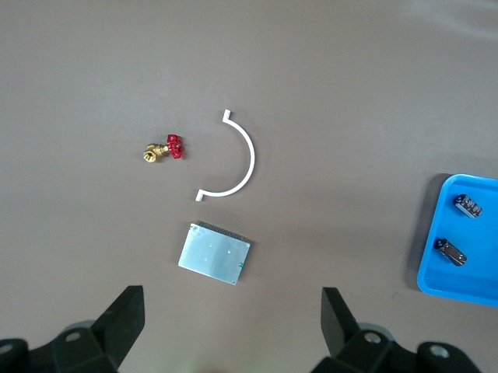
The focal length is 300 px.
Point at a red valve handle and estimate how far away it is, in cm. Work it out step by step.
Location: (175, 147)
Edges: (172, 134), (178, 158)
Size in pixels = √((178 − 172)² + (158 − 134)²) = 25 px
True size ≈ 4.8 cm
Distance = focal length × true size ÷ size in pixels = 300 × 4.8 ÷ 25 = 57.6 cm
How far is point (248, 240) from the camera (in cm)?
66.6
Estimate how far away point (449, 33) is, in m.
0.59
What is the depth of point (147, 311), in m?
0.70
